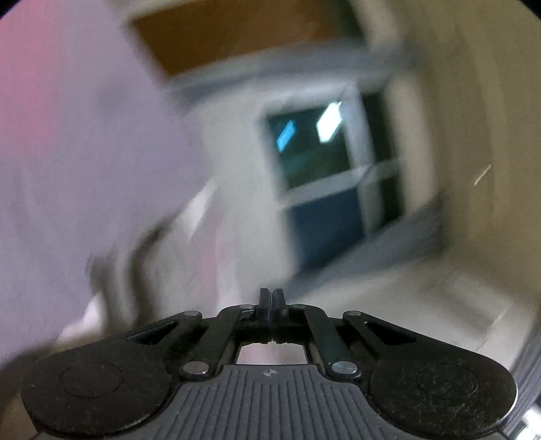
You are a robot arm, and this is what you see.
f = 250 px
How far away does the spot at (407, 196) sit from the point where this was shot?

About 2.44 m.

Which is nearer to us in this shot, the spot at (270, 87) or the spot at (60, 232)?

I'd say the spot at (60, 232).

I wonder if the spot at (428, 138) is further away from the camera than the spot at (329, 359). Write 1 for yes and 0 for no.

1

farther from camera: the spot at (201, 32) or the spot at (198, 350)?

The spot at (201, 32) is further away.

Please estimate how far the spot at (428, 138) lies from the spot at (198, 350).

Just about 2.86 m.

